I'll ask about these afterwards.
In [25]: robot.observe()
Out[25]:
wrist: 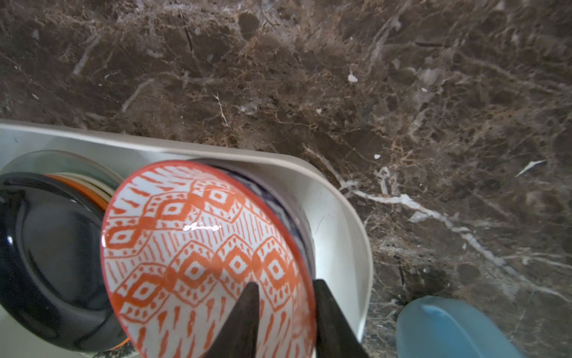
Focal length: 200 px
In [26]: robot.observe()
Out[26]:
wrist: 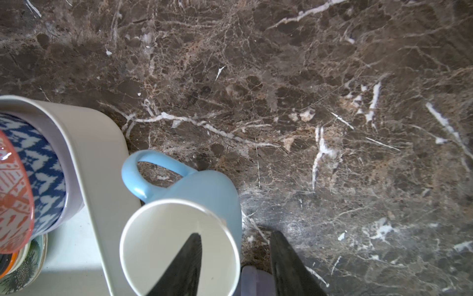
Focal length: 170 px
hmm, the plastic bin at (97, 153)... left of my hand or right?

Left.

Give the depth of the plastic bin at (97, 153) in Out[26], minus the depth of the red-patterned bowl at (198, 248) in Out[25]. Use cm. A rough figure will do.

2 centimeters.

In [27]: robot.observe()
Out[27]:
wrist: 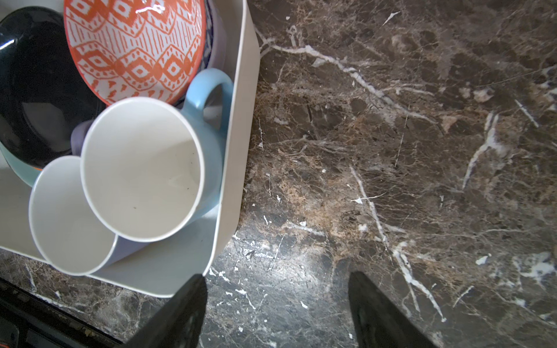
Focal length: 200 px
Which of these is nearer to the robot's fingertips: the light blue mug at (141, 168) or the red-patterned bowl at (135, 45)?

The light blue mug.

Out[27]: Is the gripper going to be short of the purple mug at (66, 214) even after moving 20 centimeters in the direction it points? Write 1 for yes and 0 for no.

0

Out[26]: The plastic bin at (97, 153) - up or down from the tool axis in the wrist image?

Up.

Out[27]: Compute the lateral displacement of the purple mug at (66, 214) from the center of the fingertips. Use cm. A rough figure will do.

19 centimeters left.

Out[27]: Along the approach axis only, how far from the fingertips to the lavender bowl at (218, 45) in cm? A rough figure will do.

About 12 centimeters.

